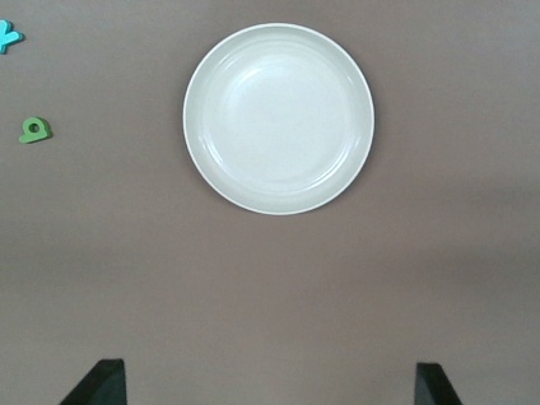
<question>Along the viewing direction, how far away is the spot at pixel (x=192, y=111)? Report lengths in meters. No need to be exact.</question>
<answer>0.52 m</answer>
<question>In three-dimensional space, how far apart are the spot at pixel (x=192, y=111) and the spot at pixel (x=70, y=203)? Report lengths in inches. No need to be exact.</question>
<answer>7 in</answer>
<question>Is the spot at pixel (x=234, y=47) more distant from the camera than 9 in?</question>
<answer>yes</answer>
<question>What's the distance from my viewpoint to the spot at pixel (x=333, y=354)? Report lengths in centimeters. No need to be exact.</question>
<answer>60 cm</answer>
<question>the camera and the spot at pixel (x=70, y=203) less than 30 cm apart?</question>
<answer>no</answer>
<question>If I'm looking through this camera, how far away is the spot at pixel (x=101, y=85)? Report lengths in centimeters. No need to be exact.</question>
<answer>54 cm</answer>
